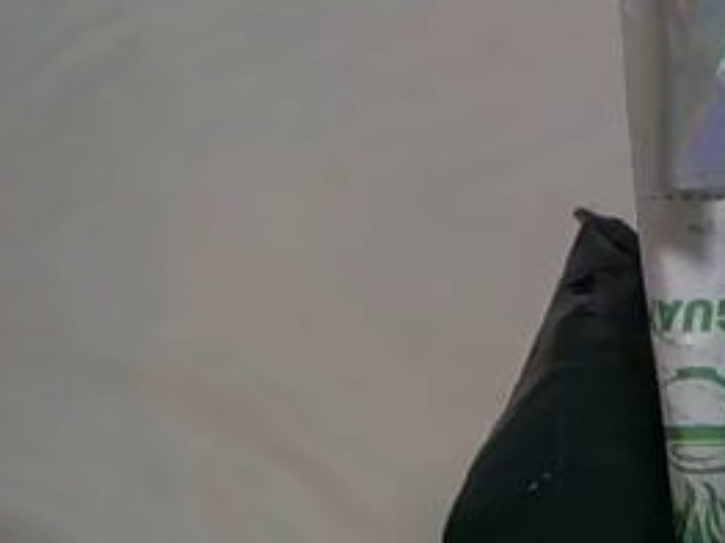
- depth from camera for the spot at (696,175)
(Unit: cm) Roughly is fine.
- Close to 7 centimetres.
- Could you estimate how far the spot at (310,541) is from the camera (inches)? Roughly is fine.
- 18 inches from the camera.
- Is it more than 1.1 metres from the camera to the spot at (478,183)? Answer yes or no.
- No.
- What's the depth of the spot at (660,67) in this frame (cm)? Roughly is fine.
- Looks like 8 centimetres.
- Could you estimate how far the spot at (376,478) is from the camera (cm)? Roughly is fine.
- Looks like 46 centimetres.
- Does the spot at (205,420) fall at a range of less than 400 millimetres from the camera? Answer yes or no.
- No.
